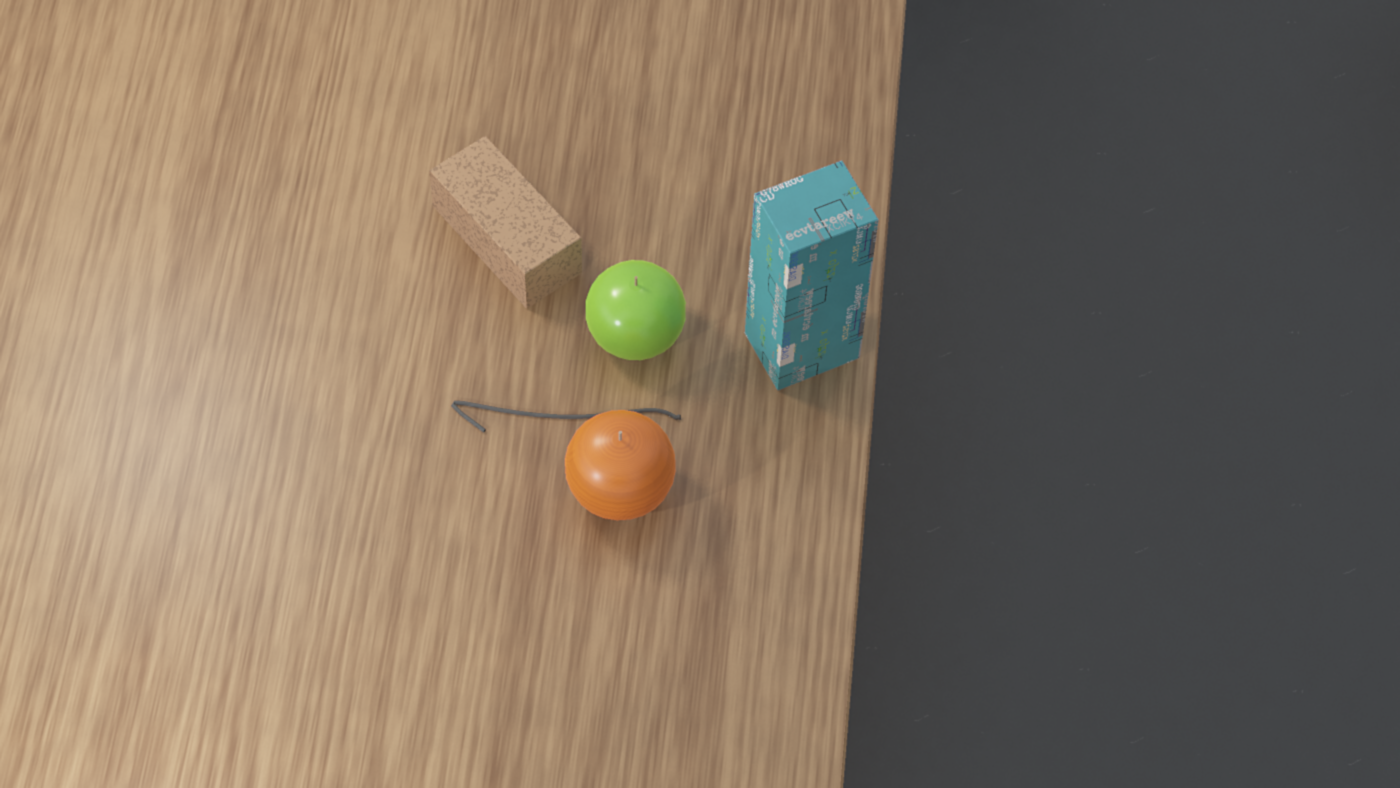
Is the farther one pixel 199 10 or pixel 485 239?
pixel 199 10

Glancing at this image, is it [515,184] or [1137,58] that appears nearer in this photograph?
[515,184]

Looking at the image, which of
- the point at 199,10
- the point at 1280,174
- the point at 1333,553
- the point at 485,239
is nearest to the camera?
the point at 485,239

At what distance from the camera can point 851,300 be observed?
217.1cm

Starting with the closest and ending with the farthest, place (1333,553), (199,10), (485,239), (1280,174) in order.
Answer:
(485,239)
(199,10)
(1333,553)
(1280,174)

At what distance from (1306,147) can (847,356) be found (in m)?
1.155

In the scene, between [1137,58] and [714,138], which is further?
[1137,58]

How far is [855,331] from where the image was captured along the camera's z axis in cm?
221.4

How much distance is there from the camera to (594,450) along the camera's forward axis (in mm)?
2119

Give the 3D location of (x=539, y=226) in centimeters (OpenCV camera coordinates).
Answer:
(-12.7, -13.3, 225.0)

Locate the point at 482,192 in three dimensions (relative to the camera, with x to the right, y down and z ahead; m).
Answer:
(-0.174, -0.161, 2.266)

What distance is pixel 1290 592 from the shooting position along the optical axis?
9.576ft

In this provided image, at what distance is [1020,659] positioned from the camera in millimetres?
2872

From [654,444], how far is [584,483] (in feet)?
0.197

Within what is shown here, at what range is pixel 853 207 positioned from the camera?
2.094 metres

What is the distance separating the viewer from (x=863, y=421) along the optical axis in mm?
2224

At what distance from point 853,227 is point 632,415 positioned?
8.72 inches

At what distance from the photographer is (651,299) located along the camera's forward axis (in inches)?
86.39

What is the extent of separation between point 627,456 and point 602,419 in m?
0.040

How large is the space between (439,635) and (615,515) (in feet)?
0.522

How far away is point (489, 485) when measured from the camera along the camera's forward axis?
218.6 centimetres

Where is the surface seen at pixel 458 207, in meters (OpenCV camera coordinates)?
(-0.193, -0.149, 2.269)

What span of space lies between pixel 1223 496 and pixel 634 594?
1029 millimetres
